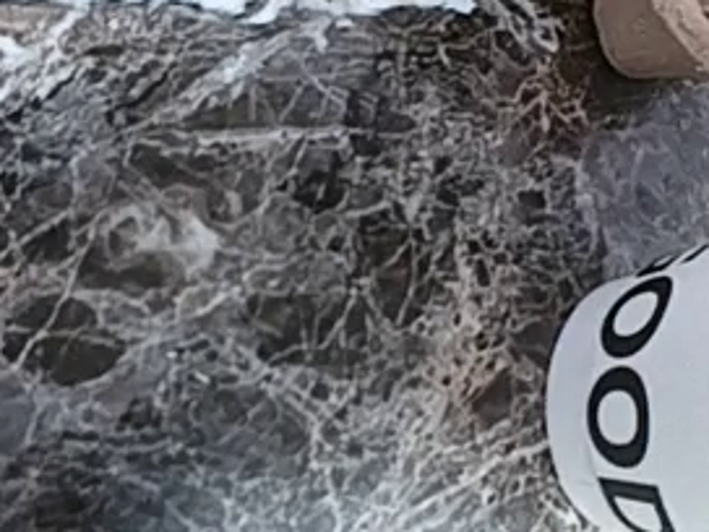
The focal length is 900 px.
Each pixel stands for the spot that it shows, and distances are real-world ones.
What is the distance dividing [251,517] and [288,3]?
3.83 inches

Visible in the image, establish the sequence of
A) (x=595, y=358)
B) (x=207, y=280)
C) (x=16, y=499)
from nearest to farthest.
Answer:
(x=16, y=499) → (x=207, y=280) → (x=595, y=358)

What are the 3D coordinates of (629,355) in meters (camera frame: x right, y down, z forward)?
(0.053, 0.017, 0.168)

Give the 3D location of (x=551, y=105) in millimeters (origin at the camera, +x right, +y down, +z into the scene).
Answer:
(46, -37, 202)

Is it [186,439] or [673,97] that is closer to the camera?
[186,439]

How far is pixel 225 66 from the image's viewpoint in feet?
0.530

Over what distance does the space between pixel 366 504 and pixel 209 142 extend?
0.239 ft

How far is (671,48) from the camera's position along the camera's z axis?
202mm

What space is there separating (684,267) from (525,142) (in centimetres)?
4.6

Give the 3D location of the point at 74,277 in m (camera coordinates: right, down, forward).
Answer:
(-0.046, 0.002, 0.142)

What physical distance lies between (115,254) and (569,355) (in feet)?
0.318

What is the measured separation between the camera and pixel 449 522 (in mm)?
173

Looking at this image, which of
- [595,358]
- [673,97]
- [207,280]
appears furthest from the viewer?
[673,97]

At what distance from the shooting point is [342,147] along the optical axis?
0.172 meters

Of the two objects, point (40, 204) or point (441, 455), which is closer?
point (40, 204)

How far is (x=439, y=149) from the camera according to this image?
18.3 cm

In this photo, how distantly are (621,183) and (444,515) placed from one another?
92 millimetres

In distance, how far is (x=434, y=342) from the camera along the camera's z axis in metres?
0.176

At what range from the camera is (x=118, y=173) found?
0.487ft

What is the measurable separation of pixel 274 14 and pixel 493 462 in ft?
0.327

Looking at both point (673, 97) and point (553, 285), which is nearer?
point (553, 285)

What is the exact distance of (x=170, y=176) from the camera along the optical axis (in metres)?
0.153

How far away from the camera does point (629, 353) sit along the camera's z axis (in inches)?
6.62
